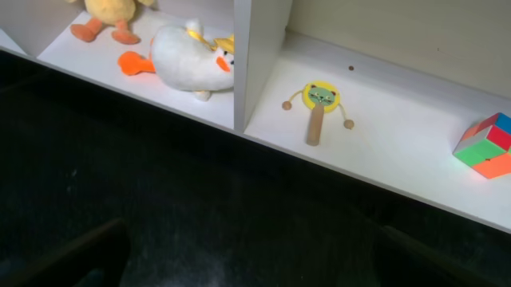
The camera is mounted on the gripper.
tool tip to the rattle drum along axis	26.2 centimeters
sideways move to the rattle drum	right by 8.0 centimeters
